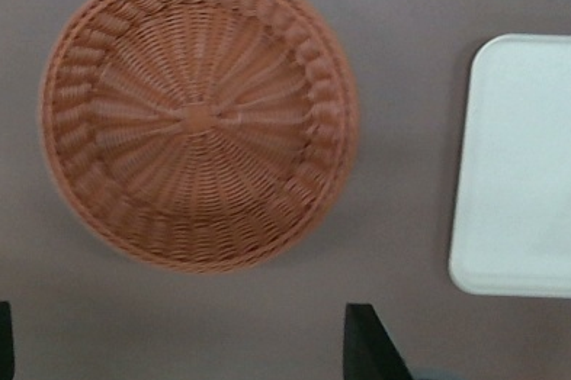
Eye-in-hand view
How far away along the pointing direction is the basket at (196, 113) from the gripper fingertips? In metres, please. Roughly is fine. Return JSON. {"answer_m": 0.40}
